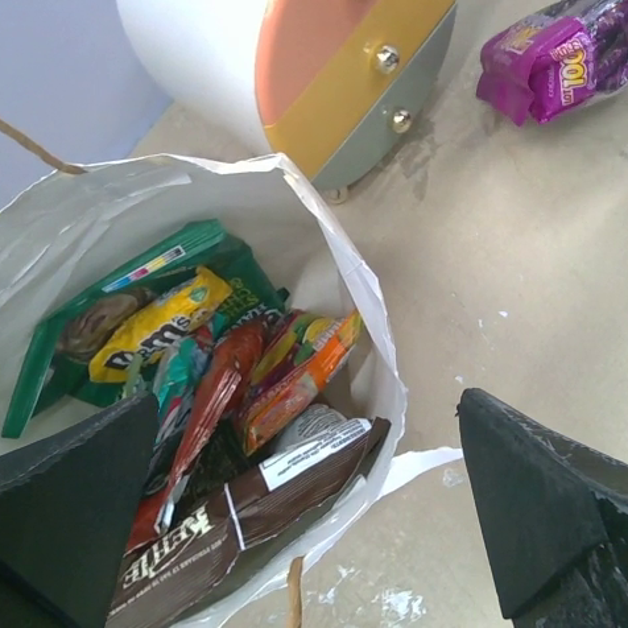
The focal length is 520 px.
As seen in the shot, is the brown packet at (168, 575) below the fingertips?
Yes.

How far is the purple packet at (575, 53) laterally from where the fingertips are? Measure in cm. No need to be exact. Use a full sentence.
I need to move sideways to line up with the purple packet at (575, 53), and the move is 19 centimetres to the right.

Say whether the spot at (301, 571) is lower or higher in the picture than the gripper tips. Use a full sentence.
The spot at (301, 571) is lower in the picture.

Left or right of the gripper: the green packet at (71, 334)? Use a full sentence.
The side of the gripper that the green packet at (71, 334) is on is the left.

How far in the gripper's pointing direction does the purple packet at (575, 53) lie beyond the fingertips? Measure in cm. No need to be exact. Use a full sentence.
The remaining forward travel before the fingers are even with the purple packet at (575, 53) is 32 centimetres.

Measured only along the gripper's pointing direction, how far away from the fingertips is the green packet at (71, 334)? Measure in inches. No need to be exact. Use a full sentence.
Along the tool axis, the green packet at (71, 334) sits beyond the tool tip by 6 inches.

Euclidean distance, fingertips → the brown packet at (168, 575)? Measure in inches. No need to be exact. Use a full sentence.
Measured at the fingertips, my distance to the brown packet at (168, 575) is 6 inches.

